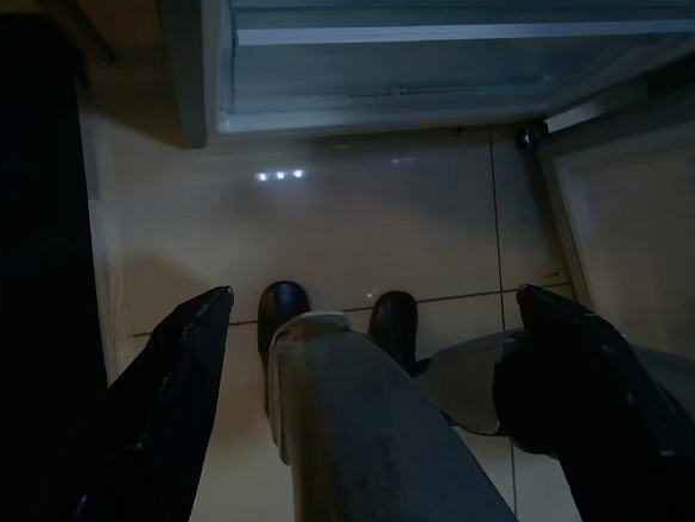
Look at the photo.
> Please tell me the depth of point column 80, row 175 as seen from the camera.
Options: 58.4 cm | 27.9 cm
58.4 cm
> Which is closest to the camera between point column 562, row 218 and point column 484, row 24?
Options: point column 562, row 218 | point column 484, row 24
point column 484, row 24
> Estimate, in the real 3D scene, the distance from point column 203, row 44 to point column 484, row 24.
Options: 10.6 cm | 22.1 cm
22.1 cm
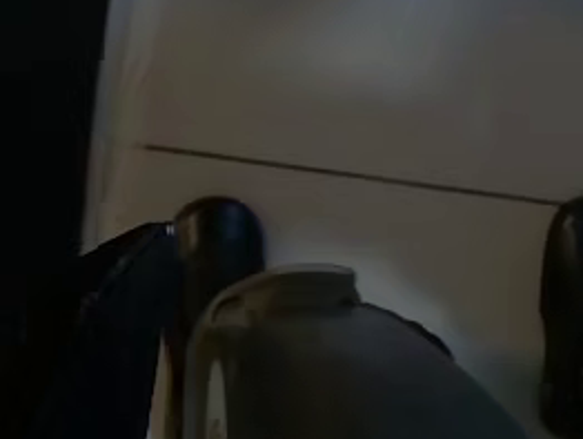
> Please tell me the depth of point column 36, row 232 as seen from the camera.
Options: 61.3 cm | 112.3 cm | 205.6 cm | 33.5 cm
61.3 cm
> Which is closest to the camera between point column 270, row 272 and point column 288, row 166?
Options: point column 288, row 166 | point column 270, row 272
point column 270, row 272
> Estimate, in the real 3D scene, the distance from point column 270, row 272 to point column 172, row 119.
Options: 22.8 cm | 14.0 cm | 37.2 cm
22.8 cm
